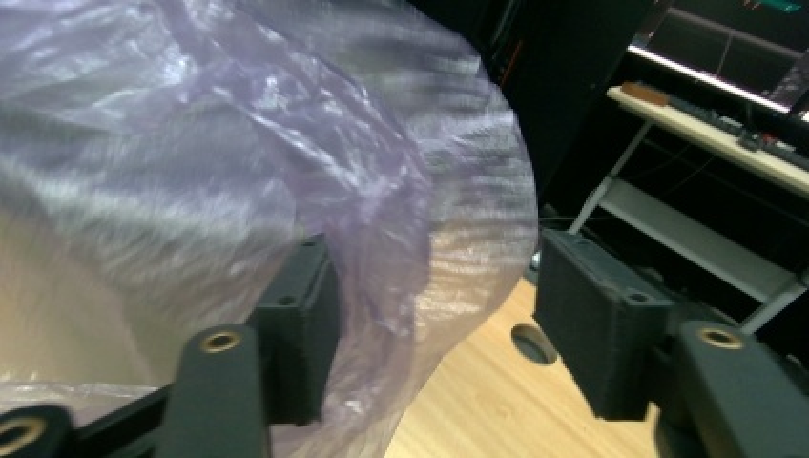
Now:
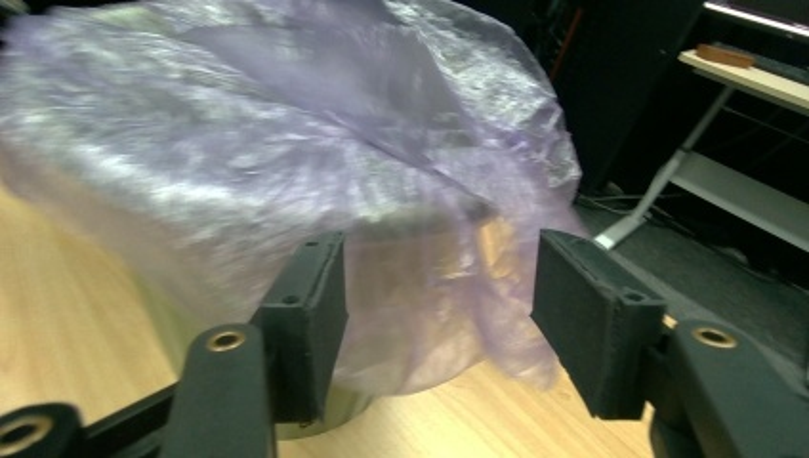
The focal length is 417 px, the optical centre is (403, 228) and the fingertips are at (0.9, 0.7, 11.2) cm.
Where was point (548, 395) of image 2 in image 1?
[486, 415]
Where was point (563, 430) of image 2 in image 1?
[500, 449]
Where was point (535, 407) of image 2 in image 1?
[474, 428]
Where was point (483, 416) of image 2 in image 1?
[423, 440]
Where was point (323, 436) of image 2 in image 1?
out of view
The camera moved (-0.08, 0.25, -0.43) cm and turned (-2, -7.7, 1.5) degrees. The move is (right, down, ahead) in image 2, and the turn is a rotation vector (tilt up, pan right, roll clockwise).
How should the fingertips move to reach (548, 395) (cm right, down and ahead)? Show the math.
Same point in image 1: (486, 415)
Lens distortion: small
Without the rotation = (486, 415) rotated by (2, 7.7, -1.5) degrees = (549, 401)
Parallax in y = 401 - 395 = 6 px, too small to triangulate
Depth by eye ≈ 32.3 cm
Right of the camera ≈ 11.3 cm
Down from the camera ≈ 13.1 cm
Offset = (right, down, depth) - fingertips = (11.3, 13.1, 32.3) - (0.9, 0.7, 11.2) = (10.4, 12.4, 21.1) cm
Is that point where the fingertips would close? no
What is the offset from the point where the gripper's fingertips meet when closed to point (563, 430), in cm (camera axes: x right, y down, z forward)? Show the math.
Same point in image 1: (500, 449)
Lens distortion: small
Without the rotation = (500, 449) rotated by (2, 7.7, -1.5) degrees = (565, 436)
Parallax in y = 436 - 430 = 6 px, too small to triangulate
Depth by eye ≈ 30.3 cm
Right of the camera ≈ 11.8 cm
Down from the camera ≈ 14.8 cm
Offset = (right, down, depth) - fingertips = (11.8, 14.8, 30.3) - (0.9, 0.7, 11.2) = (10.9, 14.1, 19.1) cm
Is that point where the fingertips would close? no
